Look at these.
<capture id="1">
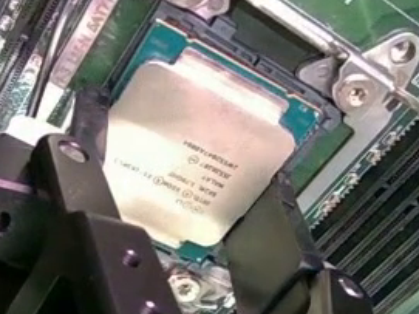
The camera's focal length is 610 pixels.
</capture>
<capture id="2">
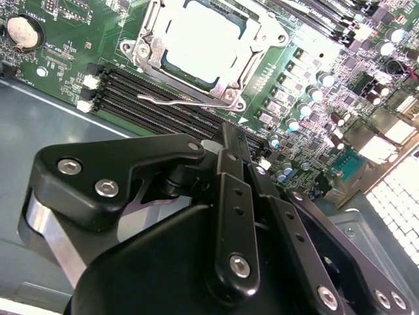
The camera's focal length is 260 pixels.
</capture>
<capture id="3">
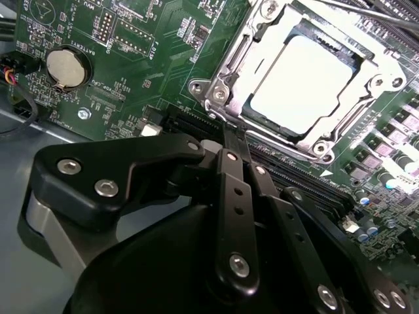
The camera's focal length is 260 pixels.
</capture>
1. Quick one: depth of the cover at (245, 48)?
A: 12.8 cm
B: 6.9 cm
A
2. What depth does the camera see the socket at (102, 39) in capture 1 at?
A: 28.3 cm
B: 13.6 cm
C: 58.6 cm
B
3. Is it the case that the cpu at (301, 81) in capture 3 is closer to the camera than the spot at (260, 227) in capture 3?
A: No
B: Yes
A
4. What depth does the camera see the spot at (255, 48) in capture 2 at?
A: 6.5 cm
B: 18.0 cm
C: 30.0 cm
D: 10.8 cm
B
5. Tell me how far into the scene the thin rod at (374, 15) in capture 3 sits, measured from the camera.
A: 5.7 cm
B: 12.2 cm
B
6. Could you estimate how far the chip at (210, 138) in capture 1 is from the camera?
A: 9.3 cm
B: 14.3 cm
B
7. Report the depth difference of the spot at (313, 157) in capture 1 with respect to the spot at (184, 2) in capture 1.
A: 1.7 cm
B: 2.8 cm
B
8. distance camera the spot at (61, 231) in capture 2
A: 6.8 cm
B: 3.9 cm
A
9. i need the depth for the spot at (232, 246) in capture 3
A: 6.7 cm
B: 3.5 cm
A
